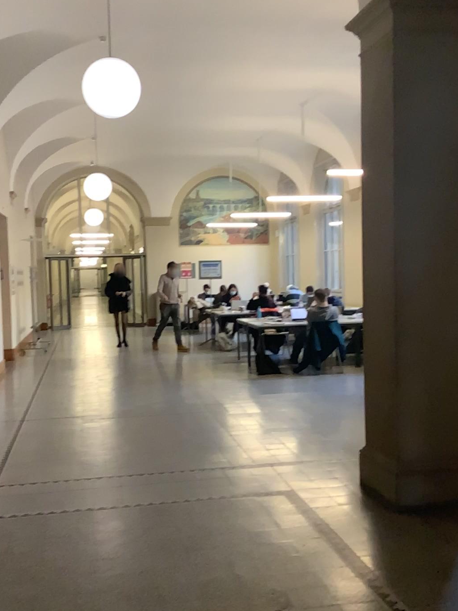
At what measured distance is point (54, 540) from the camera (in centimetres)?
410

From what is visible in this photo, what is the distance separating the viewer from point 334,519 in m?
4.38

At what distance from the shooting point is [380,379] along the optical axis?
4.90 metres

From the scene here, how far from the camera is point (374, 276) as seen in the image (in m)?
4.87

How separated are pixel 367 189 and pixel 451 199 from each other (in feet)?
1.94

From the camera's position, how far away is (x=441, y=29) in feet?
14.8

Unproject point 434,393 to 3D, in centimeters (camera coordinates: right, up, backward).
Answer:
(133, -56, -461)

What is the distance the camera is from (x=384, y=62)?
464cm

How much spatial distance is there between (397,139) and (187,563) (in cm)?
288

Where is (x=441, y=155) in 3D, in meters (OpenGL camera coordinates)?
(1.34, 0.94, -4.50)

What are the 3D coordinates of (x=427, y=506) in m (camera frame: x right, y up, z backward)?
(1.27, -1.28, -4.55)

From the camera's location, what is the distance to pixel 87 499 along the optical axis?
15.7 feet

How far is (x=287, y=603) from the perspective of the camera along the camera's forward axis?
329cm

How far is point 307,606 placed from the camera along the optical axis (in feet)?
10.7
